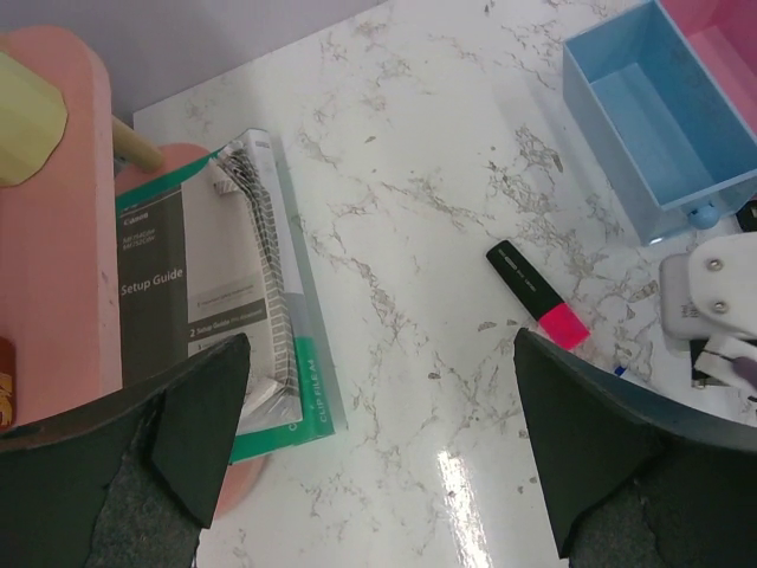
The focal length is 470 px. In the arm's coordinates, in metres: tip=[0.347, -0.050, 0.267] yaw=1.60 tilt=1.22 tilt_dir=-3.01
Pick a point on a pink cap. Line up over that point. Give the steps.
Pink cap: pixel (564, 327)
Where the gripper would land: (472, 404)
Error right in the picture ≈ 0.078 m
Error up in the picture ≈ 0.056 m
Picture right, in the arm's axes = (cos(yaw), sin(yaw)) = (cos(1.60), sin(1.60)) = (-0.029, 1.000)
Picture up, in the arm's axes = (-sin(yaw), cos(yaw)) = (-1.000, -0.029)
Move = error right × picture right + error up × picture up = 0.078 × (-0.029, 1.000) + 0.056 × (-1.000, -0.029) = (-0.058, 0.076) m
Goal = tip + move = (0.347, -0.050) + (-0.058, 0.076) = (0.289, 0.026) m
Length of the move = √((-0.058)² + 0.076²) = 0.096 m
Lined up to begin with (within 0.02 m)? 0.096 ≥ 0.02, so no
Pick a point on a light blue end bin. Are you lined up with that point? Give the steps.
Light blue end bin: pixel (657, 131)
Where the gripper would land: (472, 404)
Error right in the picture ≈ 0.175 m
Error up in the picture ≈ 0.223 m
Picture right, in the arm's axes = (cos(yaw), sin(yaw)) = (cos(1.60), sin(1.60)) = (-0.029, 1.000)
Picture up, in the arm's axes = (-sin(yaw), cos(yaw)) = (-1.000, -0.029)
Move = error right × picture right + error up × picture up = 0.175 × (-0.029, 1.000) + 0.223 × (-1.000, -0.029) = (-0.228, 0.169) m
Goal = tip + move = (0.347, -0.050) + (-0.228, 0.169) = (0.119, 0.119) m
Length of the move = √((-0.228)² + 0.169²) = 0.284 m
Lined up (within 0.02 m)? 0.284 ≥ 0.02, so no
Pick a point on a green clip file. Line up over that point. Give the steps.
Green clip file: pixel (226, 285)
Where the gripper would land: (472, 404)
Error right in the picture ≈ -0.205 m
Error up in the picture ≈ 0.104 m
Picture right, in the arm's axes = (cos(yaw), sin(yaw)) = (cos(1.60), sin(1.60)) = (-0.029, 1.000)
Picture up, in the arm's axes = (-sin(yaw), cos(yaw)) = (-1.000, -0.029)
Move = error right × picture right + error up × picture up = -0.205 × (-0.029, 1.000) + 0.104 × (-1.000, -0.029) = (-0.098, -0.208) m
Goal = tip + move = (0.347, -0.050) + (-0.098, -0.208) = (0.249, -0.258) m
Length of the move = √((-0.098)² + (-0.208)²) = 0.230 m
Lined up to begin with (within 0.02 m)? 0.230 ≥ 0.02, so no
